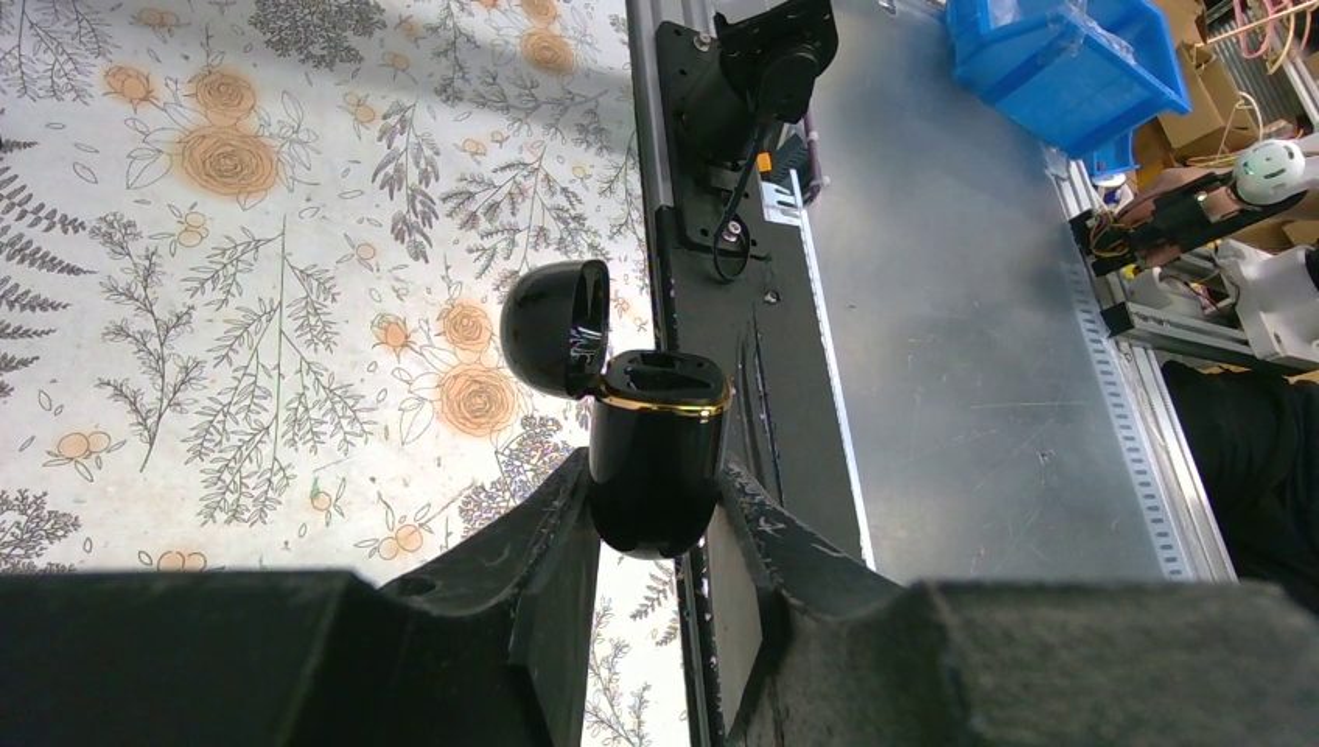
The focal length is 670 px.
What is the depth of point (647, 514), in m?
0.105
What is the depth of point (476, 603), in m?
0.066
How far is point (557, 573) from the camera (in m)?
0.082
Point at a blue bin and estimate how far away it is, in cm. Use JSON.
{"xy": [1074, 69], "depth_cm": 66.3}
